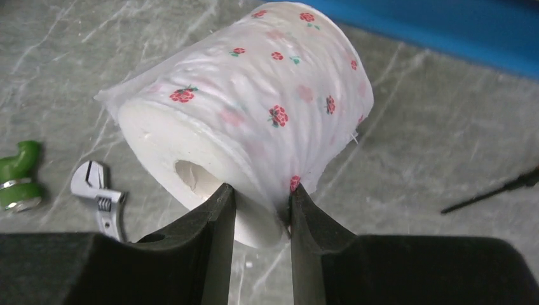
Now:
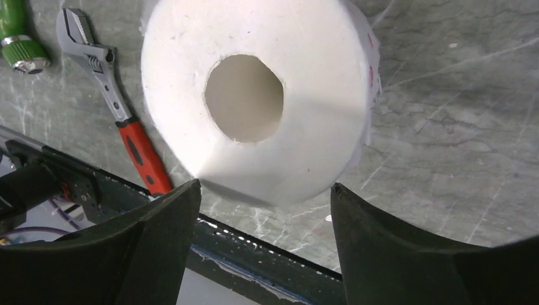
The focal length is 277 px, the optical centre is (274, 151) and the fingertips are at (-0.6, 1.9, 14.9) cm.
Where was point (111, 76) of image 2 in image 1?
[117, 214]
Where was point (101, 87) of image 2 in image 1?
[101, 224]
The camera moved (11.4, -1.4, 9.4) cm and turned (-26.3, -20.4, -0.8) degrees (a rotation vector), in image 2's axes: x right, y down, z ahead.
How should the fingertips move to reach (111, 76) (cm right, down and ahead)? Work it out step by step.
Same point in image 1: (117, 214)
Lens distortion: small
Without the rotation = (117, 214) rotated by (26.3, 20.4, 0.8) degrees = (230, 82)
Disparity in x = 230 - 111 = 119 px
Pixels from centre = 230 - 274 = -44 px
Depth = (focal length * move right - pixels from centre * move ahead) / disparity = (277 * 11.4 - (-44) * 9.4) / 119 = (3157.8 - (-413.6)) / 119 = 3571.4 / 119 = 30.0 cm
Right of the camera ≈ -17.9 cm
Down from the camera ≈ -8.2 cm
From the fingertips = (right, down, depth) - fingertips = (-17.9, -8.2, 30.0) - (-0.6, 1.9, 14.9) = (-17.3, -10.1, 15.1) cm
Between the fingers? no
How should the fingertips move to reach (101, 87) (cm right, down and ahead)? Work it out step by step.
Same point in image 1: (101, 224)
Lens distortion: small
Without the rotation = (101, 224) rotated by (26.3, 20.4, 0.8) degrees = (219, 91)
Disparity in x = 219 - 101 = 118 px
Pixels from centre = 219 - 274 = -55 px
Depth = (focal length * move right - pixels from centre * move ahead) / disparity = (277 * 11.4 - (-55) * 9.4) / 118 = (3157.8 - (-517)) / 118 = 3674.8 / 118 = 31.1 cm
Right of the camera ≈ -19.7 cm
Down from the camera ≈ -7.3 cm
From the fingertips = (right, down, depth) - fingertips = (-19.7, -7.3, 31.1) - (-0.6, 1.9, 14.9) = (-19.1, -9.2, 16.2) cm
Between the fingers? no
